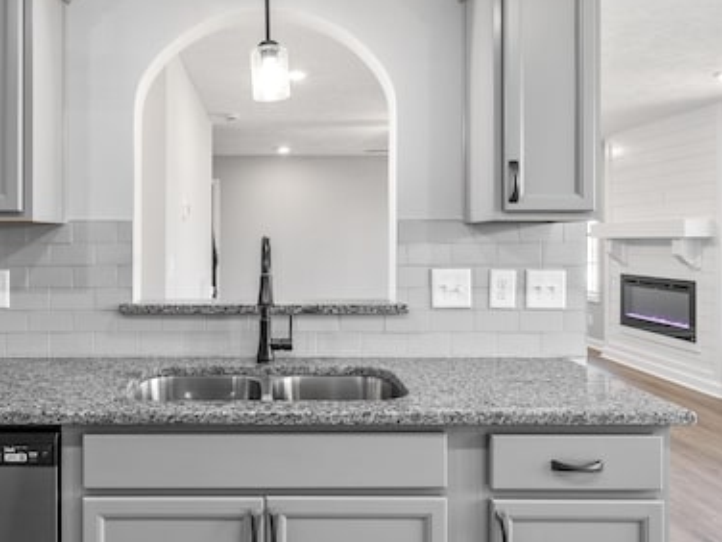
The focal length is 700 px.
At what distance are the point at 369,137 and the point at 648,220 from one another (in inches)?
114

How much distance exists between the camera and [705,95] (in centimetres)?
583

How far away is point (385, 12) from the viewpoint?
2328mm

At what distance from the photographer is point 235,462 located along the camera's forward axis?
1.64 m

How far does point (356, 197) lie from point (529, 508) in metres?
7.97

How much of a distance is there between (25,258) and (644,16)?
3.21m

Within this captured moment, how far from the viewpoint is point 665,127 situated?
692 centimetres

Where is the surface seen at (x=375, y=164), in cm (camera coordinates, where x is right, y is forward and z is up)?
(18, 956, 146)

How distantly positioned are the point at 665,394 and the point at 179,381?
524 cm

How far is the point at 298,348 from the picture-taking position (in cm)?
233

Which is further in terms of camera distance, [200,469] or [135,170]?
[135,170]

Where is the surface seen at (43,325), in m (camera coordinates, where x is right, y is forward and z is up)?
(-1.05, 2.21, -0.18)

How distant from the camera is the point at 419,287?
2383mm

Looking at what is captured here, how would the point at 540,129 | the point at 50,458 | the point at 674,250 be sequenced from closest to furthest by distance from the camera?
the point at 50,458, the point at 540,129, the point at 674,250

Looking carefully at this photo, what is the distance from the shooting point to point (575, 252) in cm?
243

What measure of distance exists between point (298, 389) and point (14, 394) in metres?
0.84

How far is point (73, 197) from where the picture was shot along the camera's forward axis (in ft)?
7.26

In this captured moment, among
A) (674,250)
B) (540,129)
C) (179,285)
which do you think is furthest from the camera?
(674,250)

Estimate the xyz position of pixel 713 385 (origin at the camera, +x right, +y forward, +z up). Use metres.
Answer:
(2.93, 6.41, -0.95)

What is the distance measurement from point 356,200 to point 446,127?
7200 millimetres

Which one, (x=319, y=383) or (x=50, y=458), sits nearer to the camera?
(x=50, y=458)

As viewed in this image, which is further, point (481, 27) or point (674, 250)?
point (674, 250)

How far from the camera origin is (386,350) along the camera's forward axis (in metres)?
2.37
